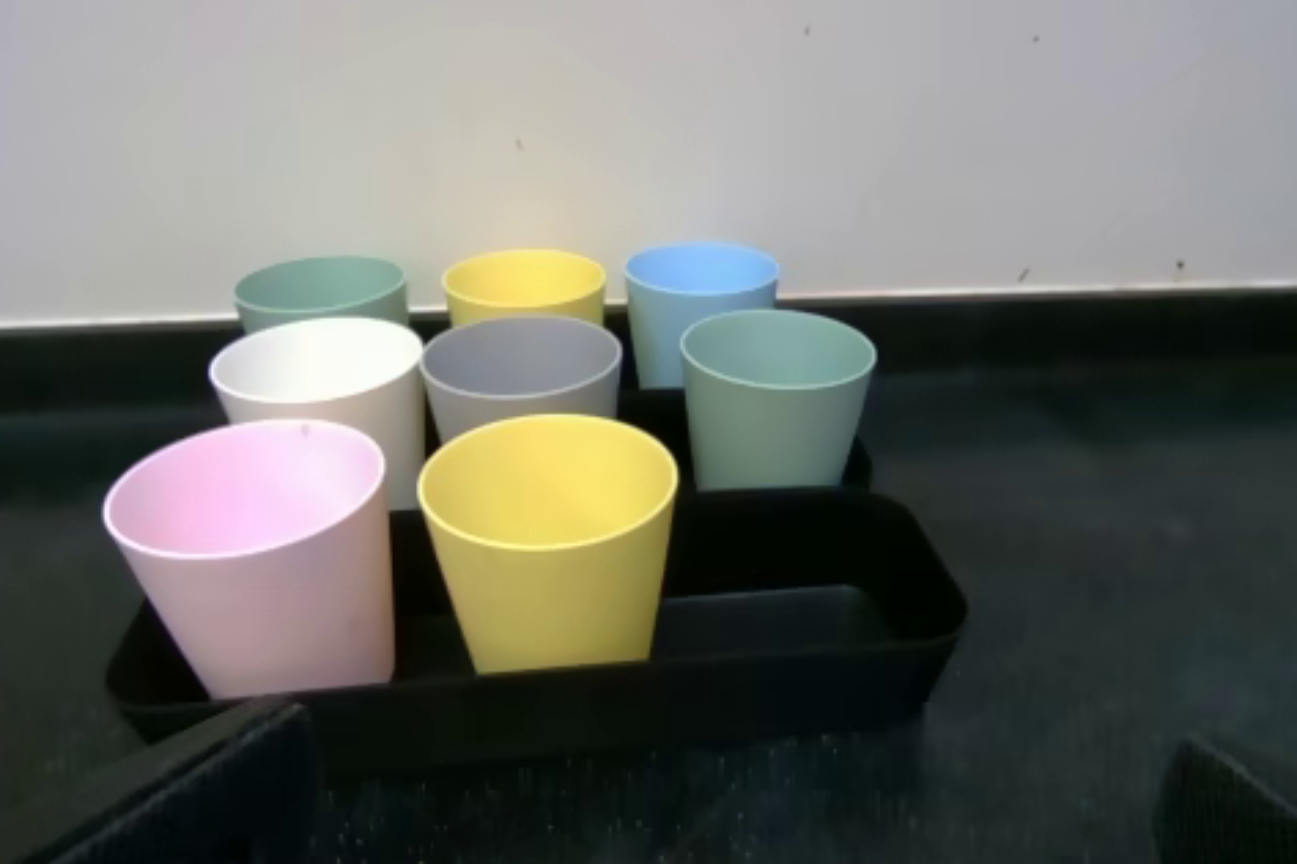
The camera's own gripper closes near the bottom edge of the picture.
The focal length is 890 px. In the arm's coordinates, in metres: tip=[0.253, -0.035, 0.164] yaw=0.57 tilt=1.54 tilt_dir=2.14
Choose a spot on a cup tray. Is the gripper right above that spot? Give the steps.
Cup tray: pixel (889, 618)
Going straight down, the gripper lands: below the image
Error right in the image ~ 0.064 m
Error up in the image ~ 0.211 m
Image right, in the arm's axes = (cos(yaw), sin(yaw)) = (cos(0.57), sin(0.57)) = (0.842, 0.540)
Image up, in the arm's axes = (-sin(yaw), cos(yaw)) = (-0.540, 0.842)
Move = error right * image right + error up * image up = 0.064 * (0.842, 0.540) + 0.211 * (-0.540, 0.842) = (-0.060, 0.212) m
New position = tip + move = (0.253, -0.035) + (-0.060, 0.212) = (0.193, 0.177) m
Distance to move = sqrt((-0.060)**2 + 0.212**2) = 0.220 m
Lined up (within 0.02 m)? 0.220 >= 0.02, so no
